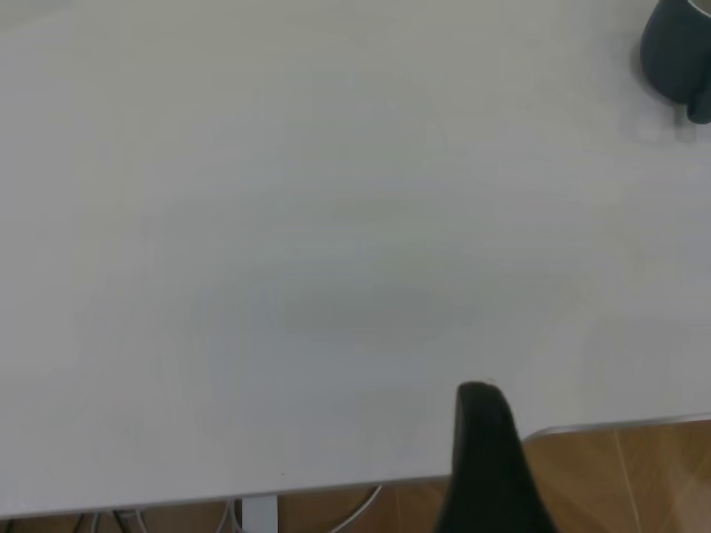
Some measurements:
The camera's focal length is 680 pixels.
Q: The point at (639,514) closer than 300 cm to the lens? Write 1 for yes and 0 for no.
A: 1
Q: The grey cup at pixel (676,57) closer than 40 cm to the lens? Write 1 for yes and 0 for no.
A: 0
Q: The point at (632,282) closer than 100 cm to the lens? Write 1 for yes and 0 for no.
A: 1
Q: The point at (12,267) closer than 30 cm to the lens? Write 1 for yes and 0 for no.
A: 0
Q: The point at (686,201) closer than 27 cm to the lens? Write 1 for yes and 0 for no.
A: 0
